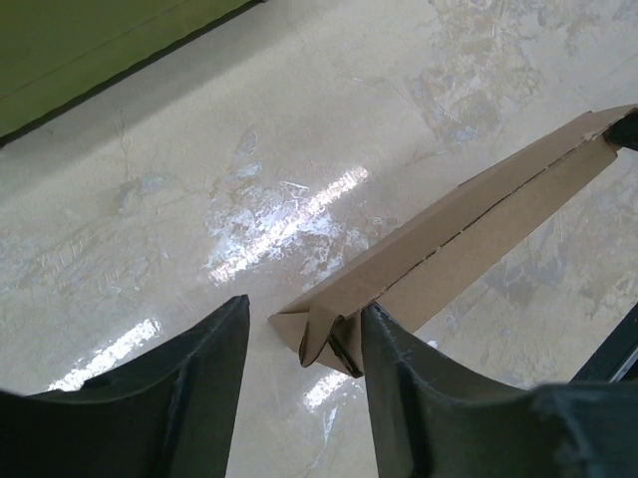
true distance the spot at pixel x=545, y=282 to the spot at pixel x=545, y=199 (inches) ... 7.0
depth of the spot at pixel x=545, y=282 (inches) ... 13.6
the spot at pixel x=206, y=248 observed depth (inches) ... 11.5
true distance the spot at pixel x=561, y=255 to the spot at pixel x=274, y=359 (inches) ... 10.8
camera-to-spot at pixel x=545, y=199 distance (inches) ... 7.9
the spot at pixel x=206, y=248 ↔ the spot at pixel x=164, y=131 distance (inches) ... 3.9
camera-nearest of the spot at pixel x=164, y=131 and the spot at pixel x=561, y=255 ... spot at pixel x=164, y=131
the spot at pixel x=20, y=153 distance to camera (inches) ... 10.9
